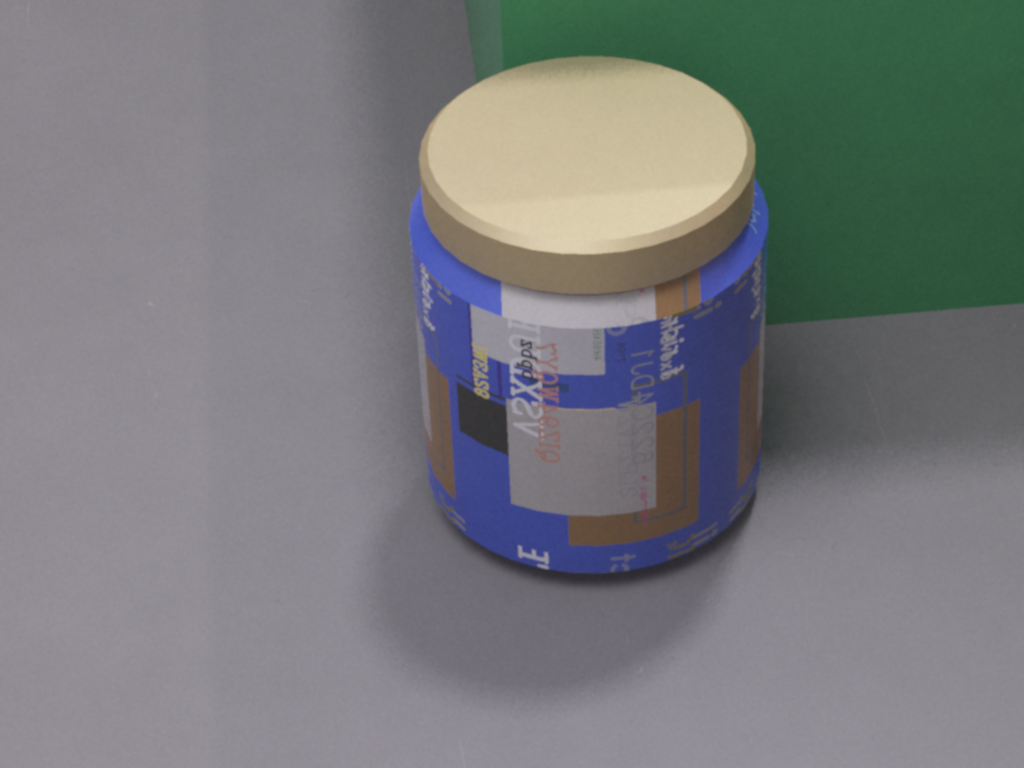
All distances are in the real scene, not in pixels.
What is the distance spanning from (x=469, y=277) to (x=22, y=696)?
5.60 inches

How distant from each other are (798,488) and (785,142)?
8.7 cm

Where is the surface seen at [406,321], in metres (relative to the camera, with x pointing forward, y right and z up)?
(0.733, -0.028, 0.017)

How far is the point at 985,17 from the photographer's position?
67.1 centimetres

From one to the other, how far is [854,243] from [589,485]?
123 mm

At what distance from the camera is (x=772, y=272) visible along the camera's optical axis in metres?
0.715

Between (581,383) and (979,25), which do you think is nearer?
(581,383)

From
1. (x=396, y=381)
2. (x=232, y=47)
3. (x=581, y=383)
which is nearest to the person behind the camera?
(x=581, y=383)

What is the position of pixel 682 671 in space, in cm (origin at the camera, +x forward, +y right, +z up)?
(63.1, 3.9, -6.6)

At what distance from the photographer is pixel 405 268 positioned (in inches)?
29.56

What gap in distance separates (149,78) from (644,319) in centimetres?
27.5

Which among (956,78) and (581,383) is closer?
(581,383)

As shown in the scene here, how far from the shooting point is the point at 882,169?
0.697 m

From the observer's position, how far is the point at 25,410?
710 millimetres

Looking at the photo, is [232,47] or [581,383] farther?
[232,47]

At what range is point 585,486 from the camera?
63.1cm

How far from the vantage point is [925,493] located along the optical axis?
674 mm

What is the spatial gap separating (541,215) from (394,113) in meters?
0.217

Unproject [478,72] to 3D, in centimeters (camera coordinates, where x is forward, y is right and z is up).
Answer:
(79.8, -1.0, 9.0)

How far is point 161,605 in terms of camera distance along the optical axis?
0.654 metres

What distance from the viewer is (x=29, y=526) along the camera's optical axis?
0.677 meters

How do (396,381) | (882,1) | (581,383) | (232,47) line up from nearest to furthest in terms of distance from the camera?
1. (581,383)
2. (882,1)
3. (396,381)
4. (232,47)

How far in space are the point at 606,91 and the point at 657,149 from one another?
0.085 ft
